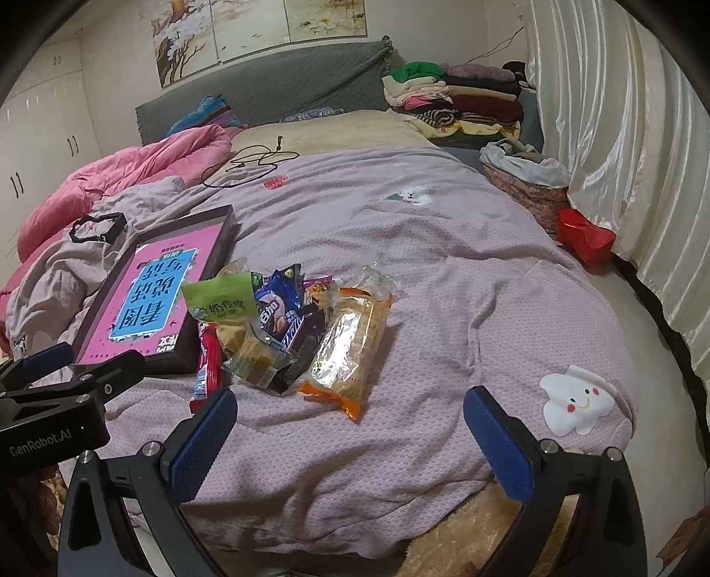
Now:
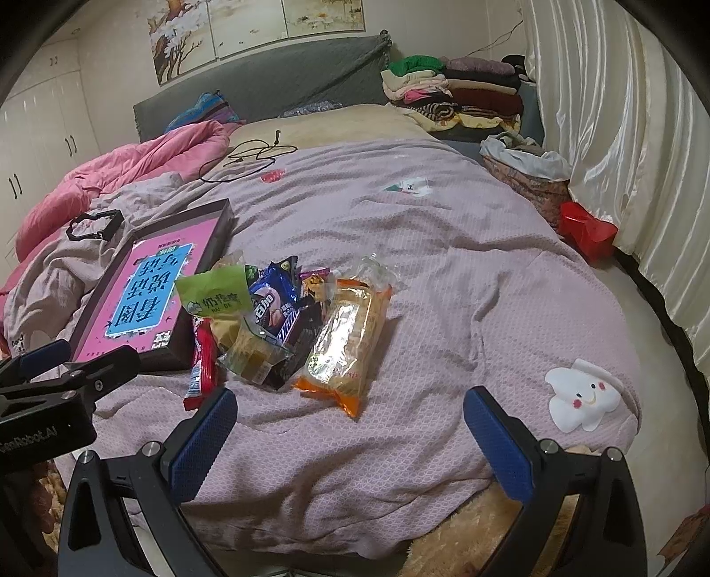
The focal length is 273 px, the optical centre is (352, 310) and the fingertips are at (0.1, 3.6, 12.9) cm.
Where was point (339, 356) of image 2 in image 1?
[342, 362]
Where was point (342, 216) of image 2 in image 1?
[344, 225]
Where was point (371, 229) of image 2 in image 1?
[372, 238]
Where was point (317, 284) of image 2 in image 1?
[320, 292]
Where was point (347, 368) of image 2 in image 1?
[349, 373]
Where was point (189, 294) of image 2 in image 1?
[196, 300]
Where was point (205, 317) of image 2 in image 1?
[211, 322]
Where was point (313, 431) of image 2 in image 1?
[316, 433]
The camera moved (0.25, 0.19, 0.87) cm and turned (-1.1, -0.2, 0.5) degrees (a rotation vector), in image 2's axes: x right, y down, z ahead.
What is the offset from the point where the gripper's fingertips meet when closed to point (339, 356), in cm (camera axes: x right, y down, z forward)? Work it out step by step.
In image 1: (342, 362)
Lens distortion: small
With the camera's turn undone = (342, 362) rotated by (1.1, 0.2, -0.5) degrees = (343, 357)
Parallax in x = 343 - 339 = 4 px, too small to triangulate
Depth by eye ~ 18.9 cm
Right of the camera = (x - centre x) * depth / focal length = (339 - 352) * 18.9 / 273 = -0.9 cm
Down from the camera = (y - centre y) * depth / focal length = (356 - 310) * 18.9 / 273 = 3.2 cm
Offset = (right, down, depth) - fingertips = (-0.9, 3.2, 18.9) - (0.1, 3.6, 12.9) = (-1.0, -0.4, 6.0) cm
Between the fingers? no
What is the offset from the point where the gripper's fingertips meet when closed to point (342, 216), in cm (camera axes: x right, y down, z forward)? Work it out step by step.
In image 1: (344, 225)
Lens distortion: small
With the camera's turn undone = (344, 225) rotated by (1.1, 0.2, -0.5) degrees = (344, 219)
Parallax in y = 219 - 216 = 3 px, too small to triangulate
Depth by eye ~ 34.5 cm
Right of the camera ~ -1.2 cm
Down from the camera ~ -12.4 cm
Offset = (right, down, depth) - fingertips = (-1.2, -12.4, 34.5) - (0.1, 3.6, 12.9) = (-1.3, -16.0, 21.6) cm
Between the fingers? no
